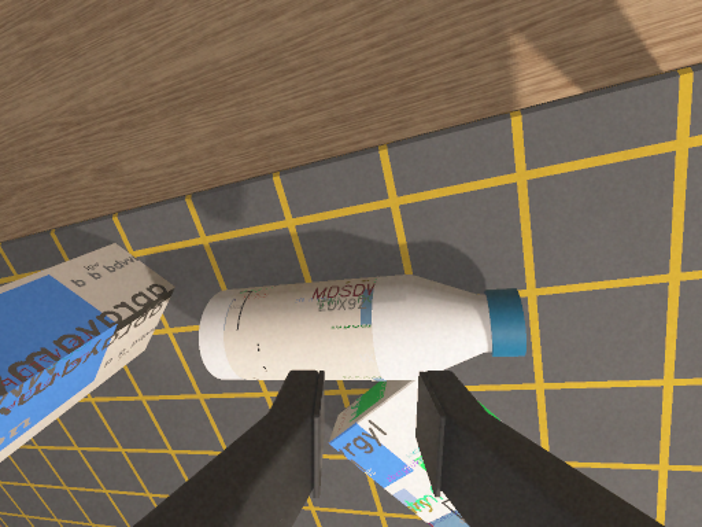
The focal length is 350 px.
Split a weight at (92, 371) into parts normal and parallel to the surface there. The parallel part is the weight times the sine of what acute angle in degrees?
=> About 90°
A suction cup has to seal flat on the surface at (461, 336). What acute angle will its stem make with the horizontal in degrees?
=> About 65°
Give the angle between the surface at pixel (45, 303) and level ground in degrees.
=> About 90°
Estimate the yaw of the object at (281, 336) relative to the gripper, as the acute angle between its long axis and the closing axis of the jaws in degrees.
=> About 13°
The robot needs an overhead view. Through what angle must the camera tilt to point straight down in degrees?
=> About 26°
